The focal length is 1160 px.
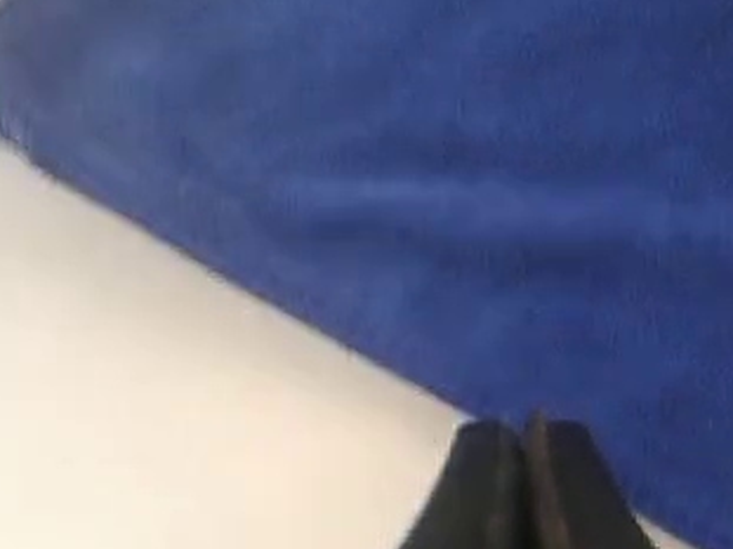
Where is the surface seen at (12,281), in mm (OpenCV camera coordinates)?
(-75, 1, 263)

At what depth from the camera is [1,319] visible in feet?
0.86

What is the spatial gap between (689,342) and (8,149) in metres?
0.16

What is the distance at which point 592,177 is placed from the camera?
25.1cm

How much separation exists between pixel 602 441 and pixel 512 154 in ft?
0.21

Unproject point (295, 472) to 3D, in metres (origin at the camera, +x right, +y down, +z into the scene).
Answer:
(-0.014, 0.040, 0.246)

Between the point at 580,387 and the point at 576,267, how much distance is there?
26 mm

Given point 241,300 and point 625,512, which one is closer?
point 625,512

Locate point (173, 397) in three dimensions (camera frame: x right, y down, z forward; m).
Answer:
(-0.040, 0.025, 0.253)

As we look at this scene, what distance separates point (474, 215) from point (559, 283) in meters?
0.02

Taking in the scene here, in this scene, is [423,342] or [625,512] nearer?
[625,512]

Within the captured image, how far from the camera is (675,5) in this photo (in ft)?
0.87

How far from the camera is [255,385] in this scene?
25.1 centimetres

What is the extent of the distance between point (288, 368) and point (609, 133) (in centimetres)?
8.7

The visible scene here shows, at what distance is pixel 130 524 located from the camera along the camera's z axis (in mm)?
248

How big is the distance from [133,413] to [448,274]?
72mm

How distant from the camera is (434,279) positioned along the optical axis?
247mm

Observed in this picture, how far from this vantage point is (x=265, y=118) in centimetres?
26.3

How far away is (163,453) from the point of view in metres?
0.25

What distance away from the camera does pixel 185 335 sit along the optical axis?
0.840ft

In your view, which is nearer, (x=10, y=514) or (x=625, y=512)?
(x=625, y=512)
